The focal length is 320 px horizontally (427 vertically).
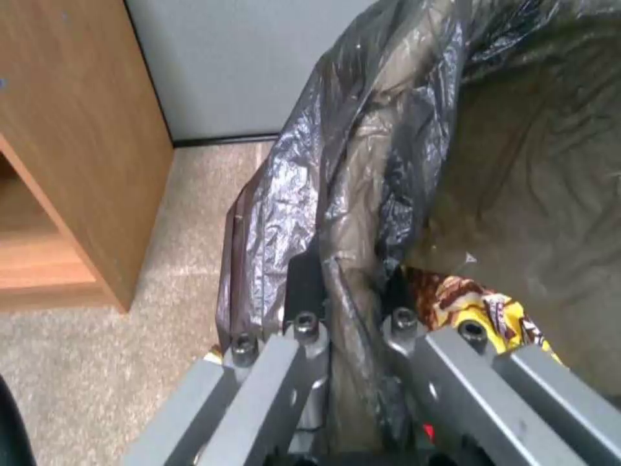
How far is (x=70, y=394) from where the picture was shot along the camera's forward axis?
46.9 cm

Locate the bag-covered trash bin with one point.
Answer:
[363,193]

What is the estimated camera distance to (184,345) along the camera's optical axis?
495mm

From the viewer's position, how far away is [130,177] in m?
0.544

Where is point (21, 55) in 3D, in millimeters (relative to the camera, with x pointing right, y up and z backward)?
(-313, 149, -344)

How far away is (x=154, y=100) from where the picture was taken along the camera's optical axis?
0.631 metres

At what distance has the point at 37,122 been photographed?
364 millimetres

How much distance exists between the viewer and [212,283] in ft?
1.798

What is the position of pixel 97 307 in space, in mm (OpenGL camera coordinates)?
(-358, -89, -536)

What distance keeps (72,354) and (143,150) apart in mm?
282

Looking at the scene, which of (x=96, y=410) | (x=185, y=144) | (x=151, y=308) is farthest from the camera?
(x=185, y=144)

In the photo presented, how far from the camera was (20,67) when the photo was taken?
0.344 m

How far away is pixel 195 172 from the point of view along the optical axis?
2.246ft

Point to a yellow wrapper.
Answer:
[492, 310]

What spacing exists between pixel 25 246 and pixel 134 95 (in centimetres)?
25.7

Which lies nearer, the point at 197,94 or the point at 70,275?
the point at 70,275

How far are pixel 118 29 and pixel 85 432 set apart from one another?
18.41 inches

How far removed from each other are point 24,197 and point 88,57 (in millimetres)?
279

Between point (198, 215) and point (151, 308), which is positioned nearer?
point (151, 308)
